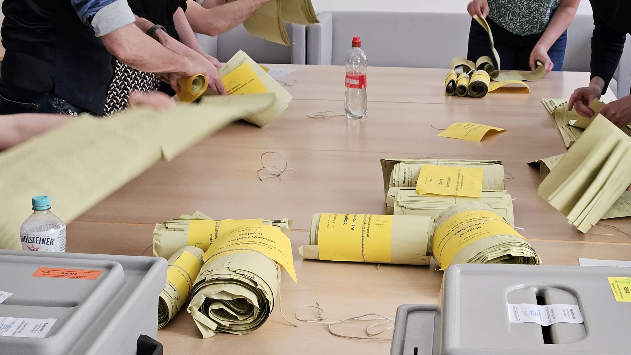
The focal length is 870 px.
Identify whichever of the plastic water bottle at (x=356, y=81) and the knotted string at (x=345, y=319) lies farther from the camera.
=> The plastic water bottle.
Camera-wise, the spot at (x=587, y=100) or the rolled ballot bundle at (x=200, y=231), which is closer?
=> The rolled ballot bundle at (x=200, y=231).
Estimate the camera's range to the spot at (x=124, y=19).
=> About 1.88 m.
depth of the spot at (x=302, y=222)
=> About 1.67 m.
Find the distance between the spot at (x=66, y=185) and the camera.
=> About 1.57 m.
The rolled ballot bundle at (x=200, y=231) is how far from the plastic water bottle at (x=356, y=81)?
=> About 0.96 m.
